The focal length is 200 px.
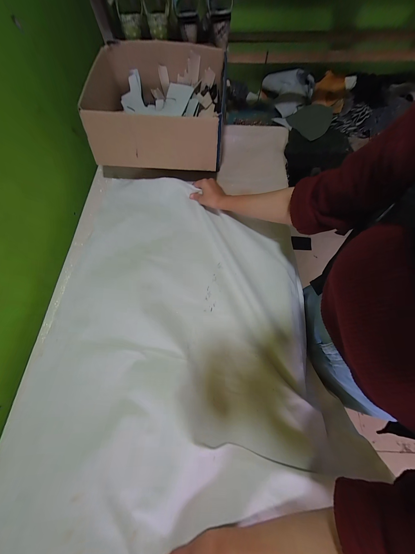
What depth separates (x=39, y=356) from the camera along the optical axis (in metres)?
0.435

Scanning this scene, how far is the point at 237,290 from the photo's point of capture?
486 millimetres

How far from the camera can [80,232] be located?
0.550m

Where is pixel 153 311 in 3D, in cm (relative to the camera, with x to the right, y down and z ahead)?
(-13.0, 8.2, 47.6)

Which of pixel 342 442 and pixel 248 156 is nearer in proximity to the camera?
pixel 342 442

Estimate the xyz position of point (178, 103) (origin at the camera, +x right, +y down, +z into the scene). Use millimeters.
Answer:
(-92, -546, 625)

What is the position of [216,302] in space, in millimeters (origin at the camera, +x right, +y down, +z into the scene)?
(23, 62, 483)

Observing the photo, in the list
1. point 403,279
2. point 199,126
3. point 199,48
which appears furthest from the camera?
point 199,48

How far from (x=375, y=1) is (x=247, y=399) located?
127.6 cm

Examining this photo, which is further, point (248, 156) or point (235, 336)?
point (248, 156)

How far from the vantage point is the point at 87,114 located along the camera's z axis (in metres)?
0.480

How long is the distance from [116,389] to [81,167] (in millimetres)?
652

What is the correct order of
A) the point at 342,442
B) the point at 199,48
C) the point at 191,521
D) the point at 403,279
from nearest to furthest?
1. the point at 403,279
2. the point at 191,521
3. the point at 342,442
4. the point at 199,48

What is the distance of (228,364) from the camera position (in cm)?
42.5

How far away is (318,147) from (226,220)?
62.4 centimetres

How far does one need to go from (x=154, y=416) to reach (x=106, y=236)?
458 millimetres

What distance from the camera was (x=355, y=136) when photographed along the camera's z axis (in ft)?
2.692

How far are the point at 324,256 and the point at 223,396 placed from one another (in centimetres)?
120.3

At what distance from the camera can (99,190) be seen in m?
0.612

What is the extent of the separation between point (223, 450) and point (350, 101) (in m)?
1.261

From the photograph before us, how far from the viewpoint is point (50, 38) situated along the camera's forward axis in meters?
0.551

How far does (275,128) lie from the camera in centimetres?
67.2

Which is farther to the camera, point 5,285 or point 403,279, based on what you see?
point 5,285
